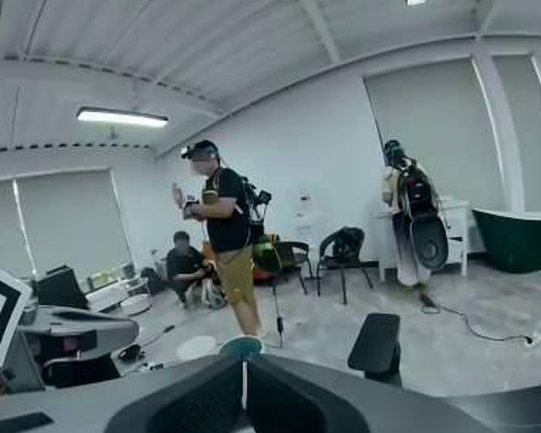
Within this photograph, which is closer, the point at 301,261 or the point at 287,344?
the point at 287,344

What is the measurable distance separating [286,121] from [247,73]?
2.675 feet

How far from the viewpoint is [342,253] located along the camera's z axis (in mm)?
2231

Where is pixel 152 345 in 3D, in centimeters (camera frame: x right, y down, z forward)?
(-117.4, 127.6, 171.1)

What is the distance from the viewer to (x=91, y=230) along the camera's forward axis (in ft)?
9.381

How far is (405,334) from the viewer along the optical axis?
1318 millimetres

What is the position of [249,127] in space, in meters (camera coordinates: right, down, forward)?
(-0.305, -1.356, 3.157)

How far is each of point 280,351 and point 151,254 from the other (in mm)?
3183

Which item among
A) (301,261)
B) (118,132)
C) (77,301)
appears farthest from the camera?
(118,132)

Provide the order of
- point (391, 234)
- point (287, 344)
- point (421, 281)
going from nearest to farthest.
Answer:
point (287, 344) → point (421, 281) → point (391, 234)

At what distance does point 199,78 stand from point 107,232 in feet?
9.282

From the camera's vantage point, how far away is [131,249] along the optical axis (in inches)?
131.40

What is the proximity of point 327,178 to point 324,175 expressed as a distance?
2.07 inches

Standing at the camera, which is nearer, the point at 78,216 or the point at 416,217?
the point at 416,217

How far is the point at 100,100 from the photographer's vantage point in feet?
6.491

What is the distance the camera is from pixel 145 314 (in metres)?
2.474

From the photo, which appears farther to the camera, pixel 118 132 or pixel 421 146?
pixel 118 132

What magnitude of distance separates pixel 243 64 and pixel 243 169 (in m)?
1.459

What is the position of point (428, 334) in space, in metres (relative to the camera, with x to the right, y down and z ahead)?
(1.171, 0.811, 1.239)

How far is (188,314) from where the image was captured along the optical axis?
2331 mm

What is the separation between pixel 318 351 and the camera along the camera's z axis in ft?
4.528

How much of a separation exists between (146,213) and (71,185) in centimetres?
142.2

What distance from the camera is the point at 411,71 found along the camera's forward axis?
2276 mm
